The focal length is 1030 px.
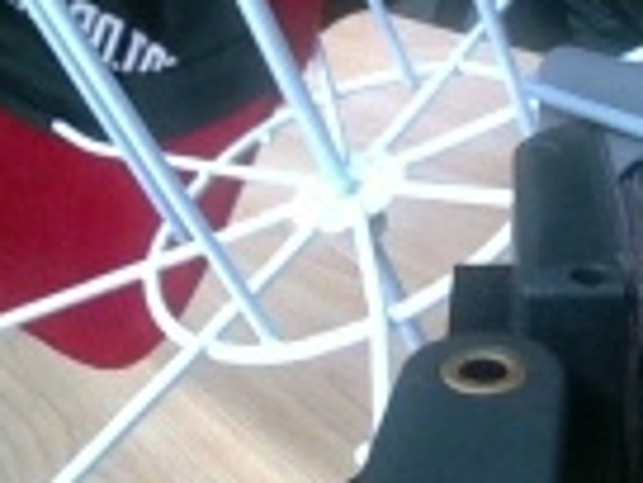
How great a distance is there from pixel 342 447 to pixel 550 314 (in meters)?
0.387

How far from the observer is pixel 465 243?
528 mm

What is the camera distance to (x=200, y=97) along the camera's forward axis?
343mm

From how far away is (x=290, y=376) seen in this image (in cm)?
50.5

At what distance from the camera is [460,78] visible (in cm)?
64.6

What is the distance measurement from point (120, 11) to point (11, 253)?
9.2 centimetres

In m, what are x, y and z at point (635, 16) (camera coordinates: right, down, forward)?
(0.506, -0.361, 1.579)

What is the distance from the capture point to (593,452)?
8.1 cm

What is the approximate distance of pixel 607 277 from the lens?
81 millimetres

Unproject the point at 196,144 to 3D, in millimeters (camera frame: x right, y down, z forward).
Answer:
(-37, -31, 331)

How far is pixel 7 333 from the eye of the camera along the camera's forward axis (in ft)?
2.020

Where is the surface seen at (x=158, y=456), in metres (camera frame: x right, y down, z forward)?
(-0.071, 0.097, 0.498)

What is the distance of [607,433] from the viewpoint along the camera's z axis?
3.17 inches

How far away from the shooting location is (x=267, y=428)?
1.588 feet
